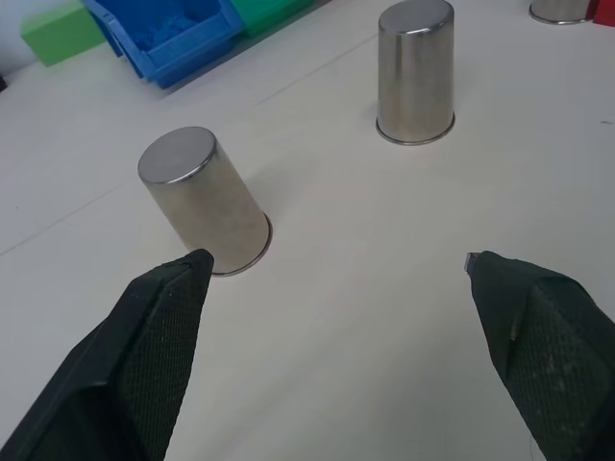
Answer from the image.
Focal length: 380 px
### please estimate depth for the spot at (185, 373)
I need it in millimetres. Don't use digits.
eighty-one millimetres

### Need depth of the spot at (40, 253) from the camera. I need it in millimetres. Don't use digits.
three hundred five millimetres

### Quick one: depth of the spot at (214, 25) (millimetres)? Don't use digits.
three hundred ninety-six millimetres

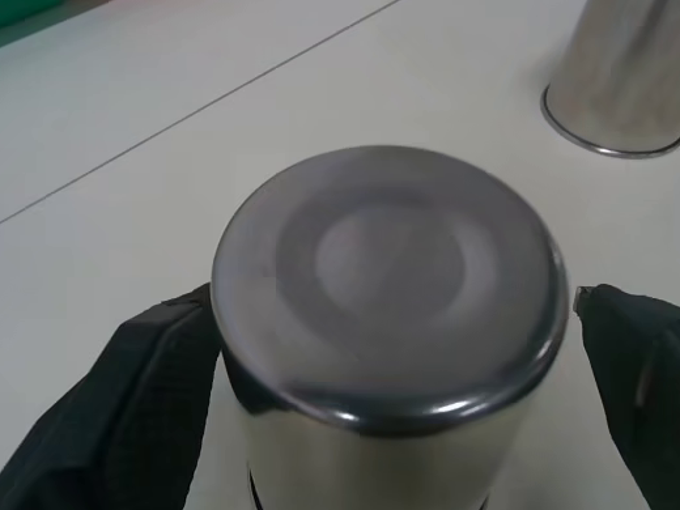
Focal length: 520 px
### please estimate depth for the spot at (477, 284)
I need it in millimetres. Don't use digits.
sixty-six millimetres

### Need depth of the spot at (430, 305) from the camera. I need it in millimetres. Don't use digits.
sixty-four millimetres

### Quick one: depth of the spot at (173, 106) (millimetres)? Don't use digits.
two hundred twenty-three millimetres

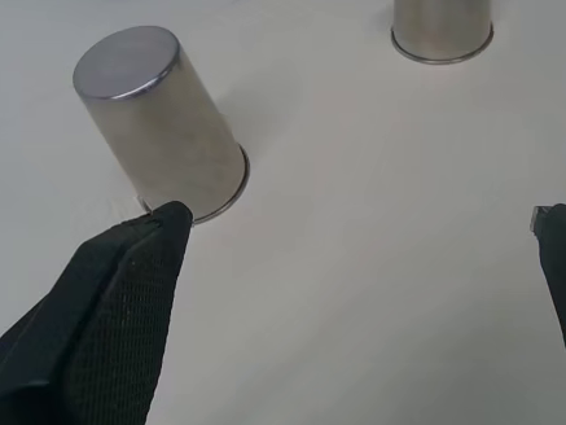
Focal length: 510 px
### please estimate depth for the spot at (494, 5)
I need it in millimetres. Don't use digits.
two hundred ninety millimetres

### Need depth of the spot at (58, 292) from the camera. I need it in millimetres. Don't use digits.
sixty-nine millimetres

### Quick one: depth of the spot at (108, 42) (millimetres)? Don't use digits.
two hundred seventeen millimetres

